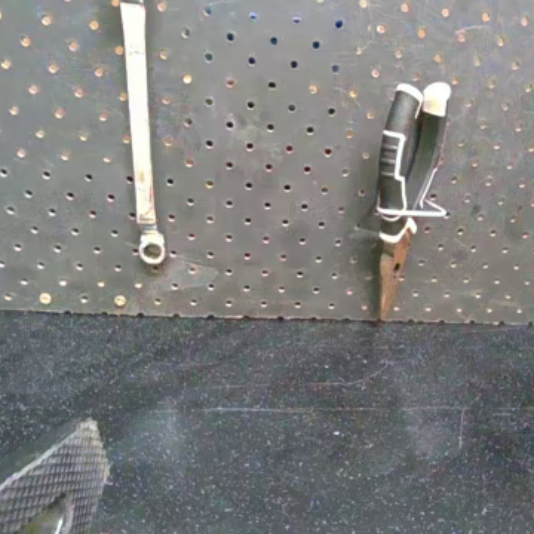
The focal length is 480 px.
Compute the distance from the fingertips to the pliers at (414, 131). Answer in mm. 257 millimeters
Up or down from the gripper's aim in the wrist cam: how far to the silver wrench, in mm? Up by 35 millimeters
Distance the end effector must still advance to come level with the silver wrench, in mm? 227 millimeters
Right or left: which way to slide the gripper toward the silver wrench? Left
